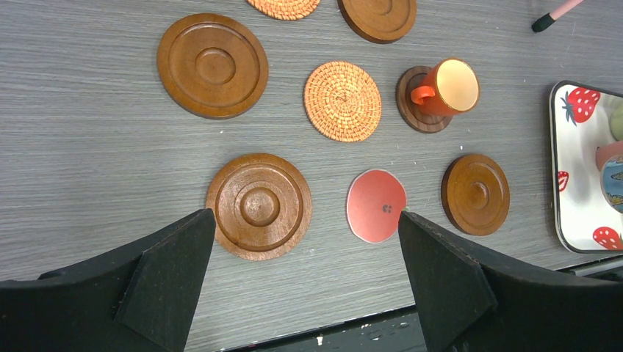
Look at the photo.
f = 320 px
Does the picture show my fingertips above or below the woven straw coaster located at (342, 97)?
below
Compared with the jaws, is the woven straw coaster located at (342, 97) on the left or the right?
right
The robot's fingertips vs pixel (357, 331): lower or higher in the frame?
higher
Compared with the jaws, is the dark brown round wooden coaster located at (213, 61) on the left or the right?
left
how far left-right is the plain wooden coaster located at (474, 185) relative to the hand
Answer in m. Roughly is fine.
right by 0.22m
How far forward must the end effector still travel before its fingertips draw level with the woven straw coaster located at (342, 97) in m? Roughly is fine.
approximately 0.23m
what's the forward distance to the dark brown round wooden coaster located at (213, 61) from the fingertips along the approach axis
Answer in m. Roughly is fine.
approximately 0.22m
